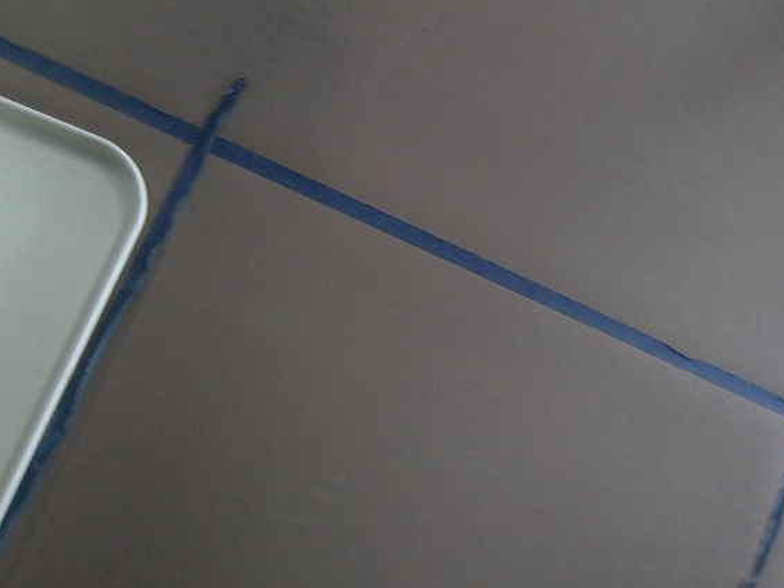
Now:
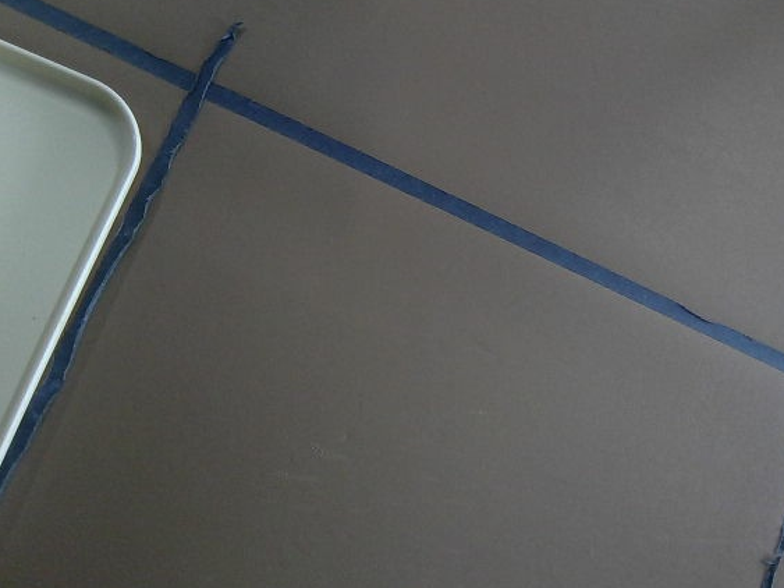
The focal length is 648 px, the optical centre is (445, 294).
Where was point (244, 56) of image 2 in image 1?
[246, 109]
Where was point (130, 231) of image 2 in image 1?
[133, 285]
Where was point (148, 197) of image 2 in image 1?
[153, 250]
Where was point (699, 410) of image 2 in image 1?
[682, 444]
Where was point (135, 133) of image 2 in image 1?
[141, 188]
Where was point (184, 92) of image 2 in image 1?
[189, 147]
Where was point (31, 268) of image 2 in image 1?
[40, 322]
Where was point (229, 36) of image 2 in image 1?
[233, 91]
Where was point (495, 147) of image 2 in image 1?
[489, 195]
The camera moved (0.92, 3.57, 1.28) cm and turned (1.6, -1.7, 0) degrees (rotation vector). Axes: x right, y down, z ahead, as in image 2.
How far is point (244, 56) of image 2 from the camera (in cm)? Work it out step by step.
Match in image 1: (246, 109)
Lens distortion: small
Corrected for the turn = (246, 109) rotated by (-1.6, 1.7, 0) degrees = (268, 130)
Disparity in y = 130 - 56 = 74 px
Pixels from centre = 130 - 294 = -164 px
Depth = (focal length × move down - pixels from centre × move ahead) / disparity = (648 × 3.57 - (-164) × 1.28) / 74 = (2313.36 - (-209.92)) / 74 = 2523.28 / 74 = 34.1 cm
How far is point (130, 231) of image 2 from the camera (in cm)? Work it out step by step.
Match in image 1: (133, 285)
Lens distortion: small
Corrected for the turn = (133, 285) rotated by (-1.6, 1.7, 0) degrees = (156, 303)
Disparity in y = 303 - 231 = 72 px
Pixels from centre = 303 - 294 = 9 px
Depth = (focal length × move down - pixels from centre × move ahead) / disparity = (648 × 3.57 - 9 × 1.28) / 72 = (2313.36 - 11.52) / 72 = 2301.84 / 72 = 32.0 cm
